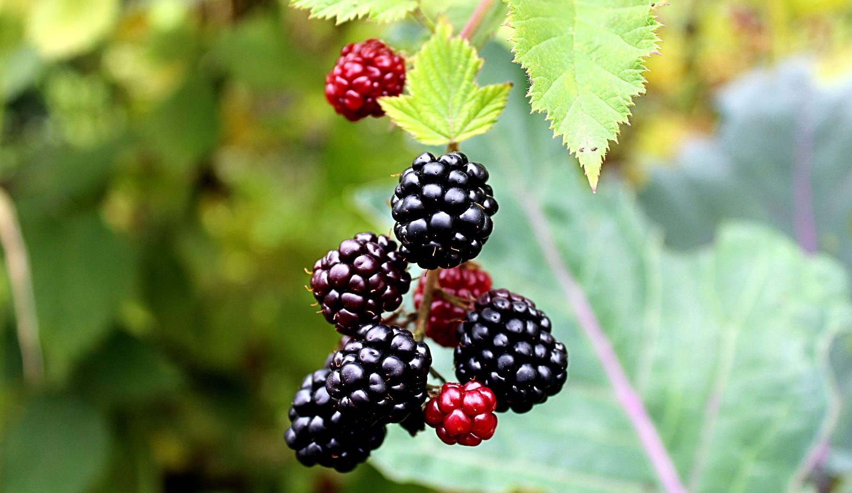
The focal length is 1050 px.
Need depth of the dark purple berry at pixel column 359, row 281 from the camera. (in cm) Maybe 19.2 cm.
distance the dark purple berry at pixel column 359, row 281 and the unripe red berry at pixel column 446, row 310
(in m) Best guess: 0.031 m.
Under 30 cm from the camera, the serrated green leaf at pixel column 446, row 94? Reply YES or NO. YES
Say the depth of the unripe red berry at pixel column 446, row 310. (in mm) Depth: 217 mm.
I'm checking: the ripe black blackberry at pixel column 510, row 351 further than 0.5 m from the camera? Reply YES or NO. NO
